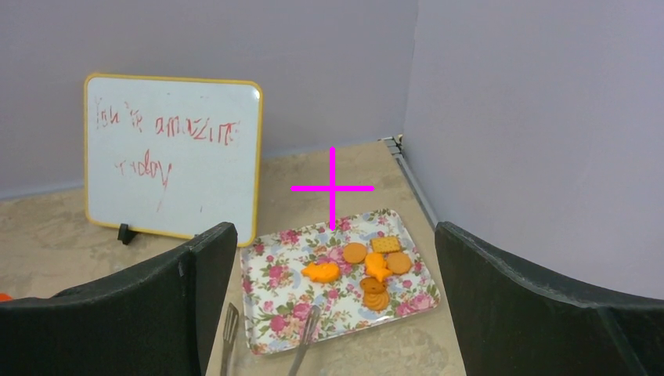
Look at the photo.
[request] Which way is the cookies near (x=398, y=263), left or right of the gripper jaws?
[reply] right
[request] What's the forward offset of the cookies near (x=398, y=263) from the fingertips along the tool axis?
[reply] ~18.1 centimeters
